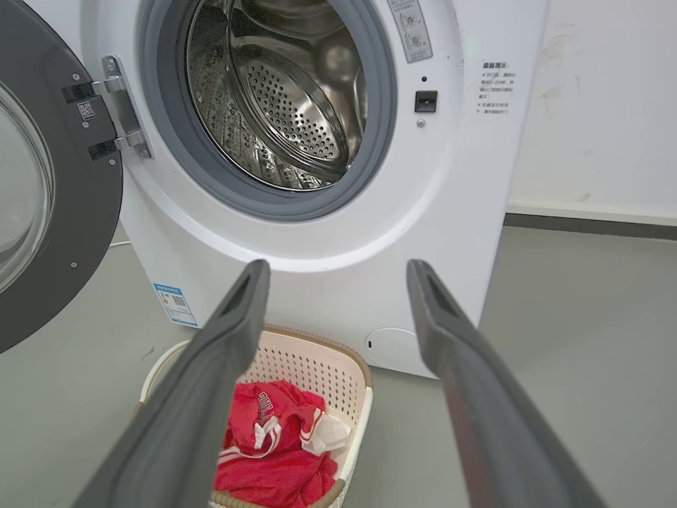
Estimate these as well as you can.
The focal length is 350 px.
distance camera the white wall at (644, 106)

76.3 centimetres.

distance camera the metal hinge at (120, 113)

47.2 centimetres.

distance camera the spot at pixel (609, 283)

79.8 centimetres.

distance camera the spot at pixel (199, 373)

7.4 centimetres.

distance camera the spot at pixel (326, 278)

53.3 centimetres.

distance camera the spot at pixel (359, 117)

75.1 centimetres.

